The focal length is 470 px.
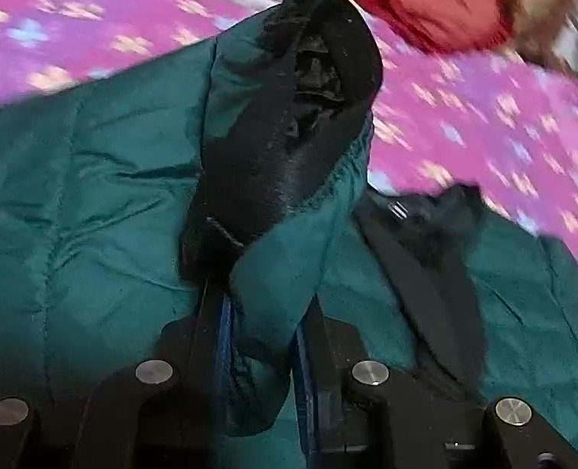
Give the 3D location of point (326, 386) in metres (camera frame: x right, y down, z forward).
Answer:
(0.007, 0.026, 0.078)

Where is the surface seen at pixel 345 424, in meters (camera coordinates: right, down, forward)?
(0.010, 0.032, 0.073)

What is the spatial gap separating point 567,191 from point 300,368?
708 millimetres

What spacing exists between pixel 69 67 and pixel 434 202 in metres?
0.371

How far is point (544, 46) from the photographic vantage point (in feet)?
3.039

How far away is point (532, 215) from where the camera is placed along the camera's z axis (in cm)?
54.3

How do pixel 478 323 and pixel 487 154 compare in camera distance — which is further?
pixel 487 154

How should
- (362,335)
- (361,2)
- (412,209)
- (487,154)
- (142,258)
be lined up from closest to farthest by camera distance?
(142,258), (362,335), (412,209), (487,154), (361,2)

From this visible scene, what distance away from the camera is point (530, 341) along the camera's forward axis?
36.0 cm

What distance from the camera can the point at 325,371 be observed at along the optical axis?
0.082 meters

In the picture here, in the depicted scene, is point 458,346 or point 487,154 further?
point 487,154

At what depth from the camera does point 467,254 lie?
39.2 centimetres

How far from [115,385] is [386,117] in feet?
1.727

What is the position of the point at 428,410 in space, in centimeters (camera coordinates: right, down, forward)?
(2.3, 2.9, 7.1)

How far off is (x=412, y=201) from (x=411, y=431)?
1.185ft

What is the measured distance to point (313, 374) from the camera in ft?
0.267

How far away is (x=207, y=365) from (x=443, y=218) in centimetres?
35.8

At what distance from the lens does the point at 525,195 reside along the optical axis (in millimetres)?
570

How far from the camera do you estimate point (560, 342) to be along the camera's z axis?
1.194 ft

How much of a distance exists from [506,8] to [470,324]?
0.925 meters

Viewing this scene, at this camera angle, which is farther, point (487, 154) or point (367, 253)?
point (487, 154)

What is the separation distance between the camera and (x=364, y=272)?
336mm

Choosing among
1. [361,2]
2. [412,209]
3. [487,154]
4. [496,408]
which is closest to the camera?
[496,408]
